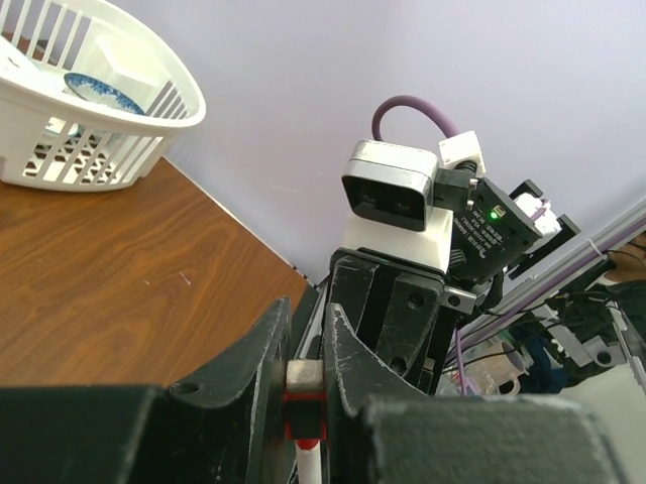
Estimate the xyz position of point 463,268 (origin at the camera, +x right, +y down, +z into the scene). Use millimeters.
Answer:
(90, 16, 264)

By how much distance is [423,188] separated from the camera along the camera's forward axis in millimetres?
176

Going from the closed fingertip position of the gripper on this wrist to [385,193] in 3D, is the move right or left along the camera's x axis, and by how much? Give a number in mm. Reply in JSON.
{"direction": "right", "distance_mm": 35}

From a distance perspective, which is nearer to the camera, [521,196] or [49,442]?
[49,442]

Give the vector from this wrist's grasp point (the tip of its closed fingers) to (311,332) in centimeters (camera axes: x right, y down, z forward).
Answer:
(-2.4, 13.0, 55.0)

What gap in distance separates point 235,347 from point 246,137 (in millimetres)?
735

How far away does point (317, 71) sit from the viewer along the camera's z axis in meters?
0.703

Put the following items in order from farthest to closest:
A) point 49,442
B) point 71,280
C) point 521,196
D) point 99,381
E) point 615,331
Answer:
point 615,331
point 521,196
point 71,280
point 99,381
point 49,442

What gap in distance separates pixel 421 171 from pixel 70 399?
0.544 feet

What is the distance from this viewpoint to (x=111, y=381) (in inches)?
15.95

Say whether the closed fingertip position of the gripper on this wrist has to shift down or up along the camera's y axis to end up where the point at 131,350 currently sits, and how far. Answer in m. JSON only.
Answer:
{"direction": "down", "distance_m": 0.095}

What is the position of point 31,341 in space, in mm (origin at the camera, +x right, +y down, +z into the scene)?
(-291, 94, 380)

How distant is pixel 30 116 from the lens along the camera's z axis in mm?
417

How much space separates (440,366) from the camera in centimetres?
22.1

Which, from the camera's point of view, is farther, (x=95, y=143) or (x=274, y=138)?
(x=274, y=138)

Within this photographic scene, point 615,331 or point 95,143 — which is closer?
point 95,143

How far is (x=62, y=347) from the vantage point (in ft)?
1.296

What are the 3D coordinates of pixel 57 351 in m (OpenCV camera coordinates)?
(-0.272, 0.106, 0.389)

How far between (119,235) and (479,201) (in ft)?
1.604

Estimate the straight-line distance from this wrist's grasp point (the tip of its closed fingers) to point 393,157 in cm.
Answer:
8.4

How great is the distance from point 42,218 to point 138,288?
0.468 ft

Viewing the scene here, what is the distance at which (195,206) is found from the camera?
0.719 meters

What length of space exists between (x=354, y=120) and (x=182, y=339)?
1.563ft

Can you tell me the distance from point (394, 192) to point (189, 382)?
0.133 metres

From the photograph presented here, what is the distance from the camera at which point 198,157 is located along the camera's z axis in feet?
2.678

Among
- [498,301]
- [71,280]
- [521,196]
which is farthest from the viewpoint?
[521,196]

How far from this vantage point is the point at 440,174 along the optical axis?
0.185 metres
